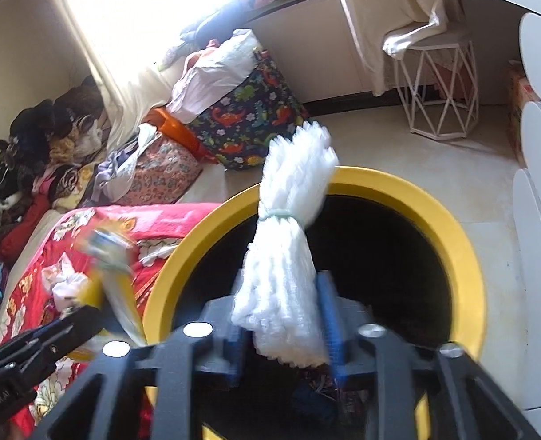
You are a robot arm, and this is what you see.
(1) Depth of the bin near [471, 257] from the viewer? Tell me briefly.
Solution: I'd estimate 14.0 cm.
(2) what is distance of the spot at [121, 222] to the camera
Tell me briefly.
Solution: The camera is 44.4 cm from the spot at [121, 222].
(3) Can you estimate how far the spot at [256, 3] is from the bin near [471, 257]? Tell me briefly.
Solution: 140.4 cm
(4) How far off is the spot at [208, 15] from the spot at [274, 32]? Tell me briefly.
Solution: Straight line: 40.3 cm.
